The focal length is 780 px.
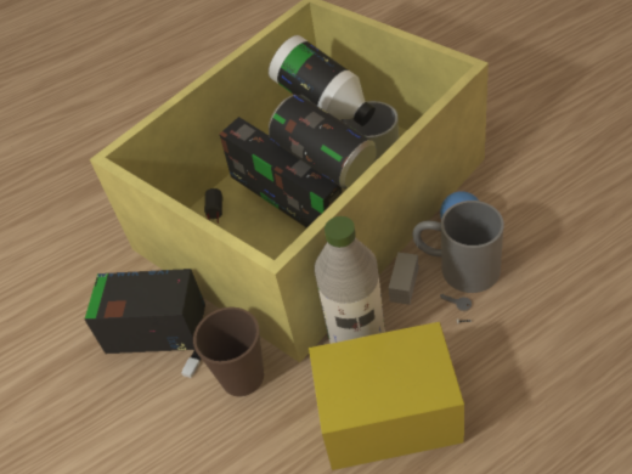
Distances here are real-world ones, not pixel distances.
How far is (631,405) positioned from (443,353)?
0.711 ft

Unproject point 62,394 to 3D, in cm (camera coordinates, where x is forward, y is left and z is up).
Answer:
(93.3, 29.3, -18.1)

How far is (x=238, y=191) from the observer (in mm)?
1103

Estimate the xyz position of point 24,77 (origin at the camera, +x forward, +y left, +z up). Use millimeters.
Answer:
(1351, 498, 275)

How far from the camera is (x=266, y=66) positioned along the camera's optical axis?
3.557 feet

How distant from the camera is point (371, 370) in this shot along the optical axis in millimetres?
799

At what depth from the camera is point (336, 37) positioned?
3.626ft

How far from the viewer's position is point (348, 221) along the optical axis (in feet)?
2.53

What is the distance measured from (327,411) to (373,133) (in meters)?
0.46

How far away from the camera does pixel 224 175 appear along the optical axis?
1121 millimetres

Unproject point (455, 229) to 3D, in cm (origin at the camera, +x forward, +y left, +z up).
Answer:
(95.3, -17.1, 1.0)

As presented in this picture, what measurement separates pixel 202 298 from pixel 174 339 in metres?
0.07

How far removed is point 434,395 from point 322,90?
0.43 meters

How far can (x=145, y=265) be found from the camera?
1.04 metres

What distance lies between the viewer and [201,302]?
3.175 ft

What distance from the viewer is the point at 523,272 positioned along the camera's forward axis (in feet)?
3.13

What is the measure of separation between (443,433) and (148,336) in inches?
14.05

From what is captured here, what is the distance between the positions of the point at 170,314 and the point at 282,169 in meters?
0.22
